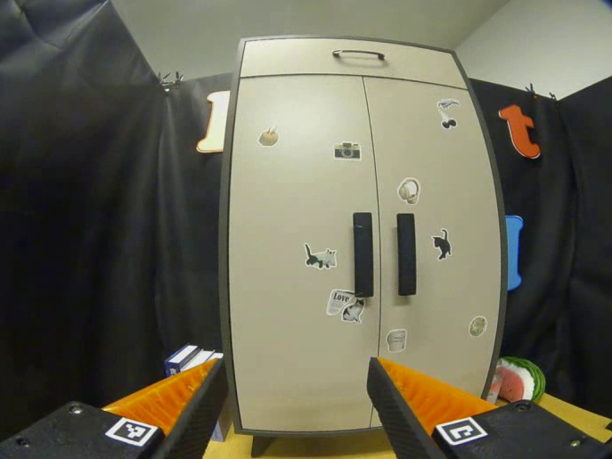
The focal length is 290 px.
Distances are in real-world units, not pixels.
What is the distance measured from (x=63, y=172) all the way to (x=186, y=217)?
0.459 metres

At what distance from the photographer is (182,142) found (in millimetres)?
888

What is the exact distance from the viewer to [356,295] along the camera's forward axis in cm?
39.9

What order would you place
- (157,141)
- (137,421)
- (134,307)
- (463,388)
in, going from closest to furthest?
1. (137,421)
2. (463,388)
3. (134,307)
4. (157,141)

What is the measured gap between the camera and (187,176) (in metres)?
0.878

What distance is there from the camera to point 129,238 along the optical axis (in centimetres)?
72.1

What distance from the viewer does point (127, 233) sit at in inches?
28.22

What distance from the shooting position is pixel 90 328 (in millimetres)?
505

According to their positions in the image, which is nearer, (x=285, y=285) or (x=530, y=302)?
(x=285, y=285)

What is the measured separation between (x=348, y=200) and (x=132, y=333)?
0.731 metres

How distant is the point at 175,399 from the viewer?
92 mm

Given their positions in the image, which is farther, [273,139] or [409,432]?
[273,139]

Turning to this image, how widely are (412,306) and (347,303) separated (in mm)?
110

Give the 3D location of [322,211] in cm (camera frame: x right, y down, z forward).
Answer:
(2.6, -3.2, 44.2)

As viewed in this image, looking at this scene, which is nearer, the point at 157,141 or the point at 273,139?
the point at 273,139

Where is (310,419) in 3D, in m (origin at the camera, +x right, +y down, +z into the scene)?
(0.012, 0.387, 0.407)

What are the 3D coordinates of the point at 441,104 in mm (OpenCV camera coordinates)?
(271, -283, 472)

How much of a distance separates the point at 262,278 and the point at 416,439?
0.380 meters

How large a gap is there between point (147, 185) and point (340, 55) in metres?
0.710

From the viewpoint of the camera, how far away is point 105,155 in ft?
1.940

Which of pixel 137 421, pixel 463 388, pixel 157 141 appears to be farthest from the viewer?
pixel 157 141

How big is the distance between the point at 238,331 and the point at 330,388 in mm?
194

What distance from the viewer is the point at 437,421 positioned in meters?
0.073
